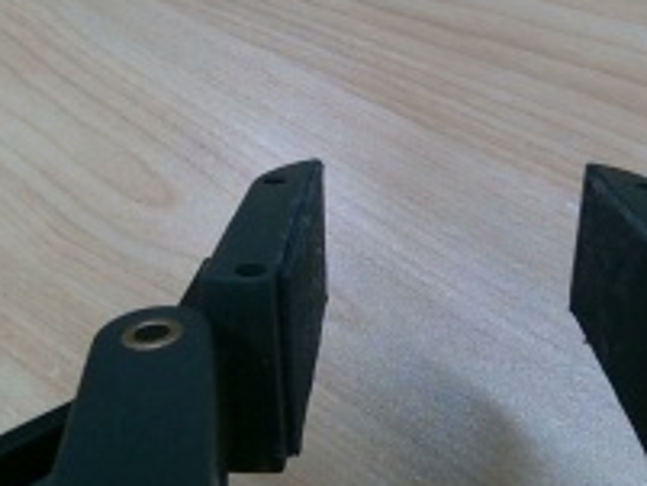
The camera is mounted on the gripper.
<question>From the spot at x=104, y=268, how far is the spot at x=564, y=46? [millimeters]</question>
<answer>122</answer>
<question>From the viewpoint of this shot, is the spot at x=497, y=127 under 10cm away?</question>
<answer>no</answer>
